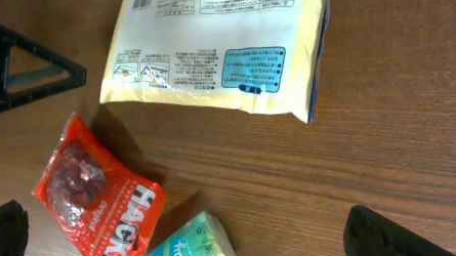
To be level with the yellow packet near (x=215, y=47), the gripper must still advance 7.8 in.
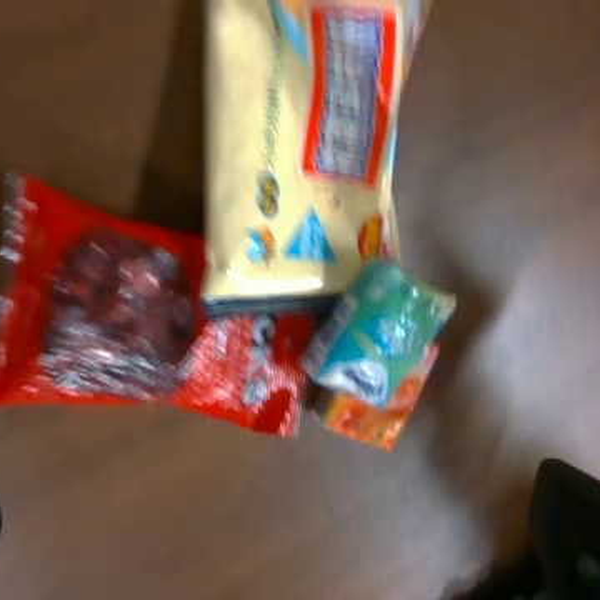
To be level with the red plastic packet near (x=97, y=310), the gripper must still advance 6.3 in.
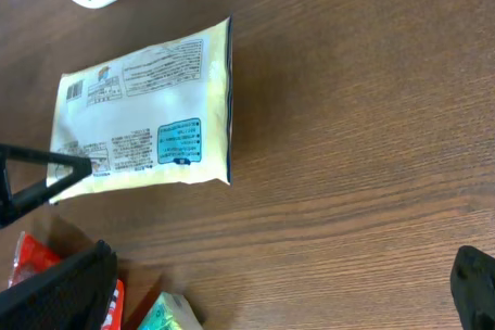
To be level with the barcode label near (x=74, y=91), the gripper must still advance 10.0 in.
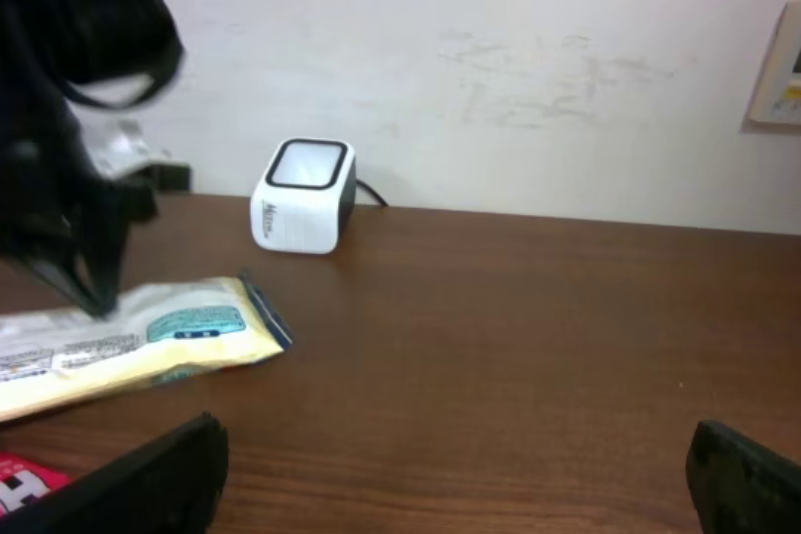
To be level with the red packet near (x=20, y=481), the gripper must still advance 3.9 in.
